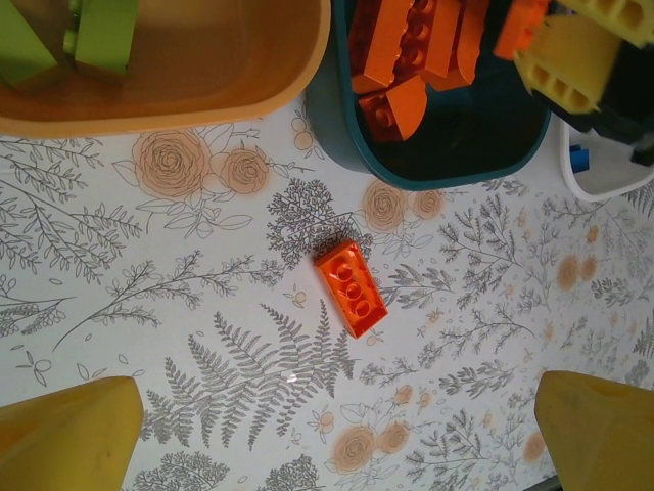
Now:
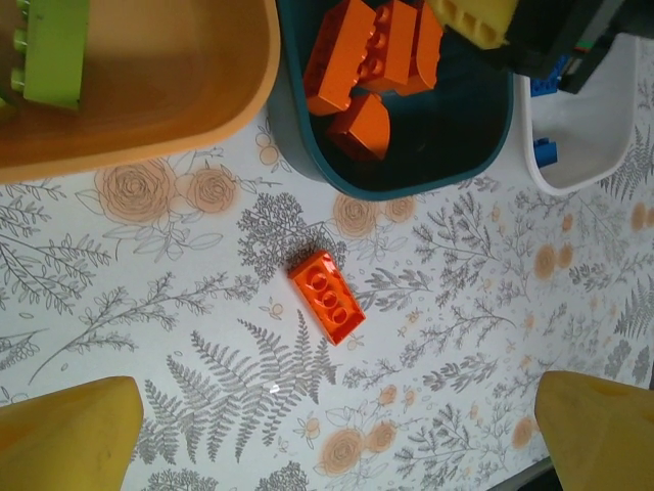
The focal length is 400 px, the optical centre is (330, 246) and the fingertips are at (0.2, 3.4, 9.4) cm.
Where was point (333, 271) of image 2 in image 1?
[359, 263]
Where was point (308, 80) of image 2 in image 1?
[352, 58]
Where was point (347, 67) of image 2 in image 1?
[391, 43]
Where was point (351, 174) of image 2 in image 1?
[386, 158]
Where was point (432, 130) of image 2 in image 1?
[466, 127]
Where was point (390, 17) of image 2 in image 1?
[434, 9]
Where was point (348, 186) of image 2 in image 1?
[386, 172]
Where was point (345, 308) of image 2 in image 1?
[368, 301]
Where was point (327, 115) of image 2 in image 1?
[370, 93]
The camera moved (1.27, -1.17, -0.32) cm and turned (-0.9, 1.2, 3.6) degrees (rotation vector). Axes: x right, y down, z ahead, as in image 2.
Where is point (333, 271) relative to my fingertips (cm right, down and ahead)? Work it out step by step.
Match in image 1: (359, 263)
Lens distortion: small
With the camera's turn undone = (359, 263) rotated by (0.9, -1.2, -3.6) degrees = (351, 255)
Disparity in x = 351 - 333 = 18 px
Pixels from centre = 351 - 330 = 21 px
Depth = (focal length · move right - pixels from centre · move ahead) / disparity = (400 · 1.27 - 21 · (-0.32)) / 18 = (508 - (-6.72)) / 18 = 514.72 / 18 = 28.6 cm
Right of the camera = (x - centre x) · depth / focal length = (333 - 330) · 28.6 / 400 = 0.2 cm
Down from the camera = (y - centre y) · depth / focal length = (271 - 246) · 28.6 / 400 = 1.8 cm
Offset = (right, down, depth) - fingertips = (0.2, 1.8, 28.6) - (0.2, 3.4, 9.4) = (0.0, -1.6, 19.2) cm
If I closed now, would that point be between the fingertips? no
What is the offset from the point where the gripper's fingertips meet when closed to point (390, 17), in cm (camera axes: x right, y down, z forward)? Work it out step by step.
Match in image 1: (434, 9)
Lens distortion: small
With the camera's turn undone = (434, 9) rotated by (0.9, -1.2, -3.6) degrees = (411, -4)
Disparity in x = 411 - 390 = 21 px
Pixels from centre = 411 - 330 = 81 px
Depth = (focal length · move right - pixels from centre · move ahead) / disparity = (400 · 1.27 - 81 · (-0.32)) / 21 = (508 - (-25.92)) / 21 = 533.92 / 21 = 25.4 cm
Right of the camera ≈ 3.9 cm
Down from the camera ≈ -14.7 cm
Offset = (right, down, depth) - fingertips = (3.9, -14.7, 25.4) - (0.2, 3.4, 9.4) = (3.7, -18.1, 16.0) cm
If I closed now, would that point be between the fingertips? no
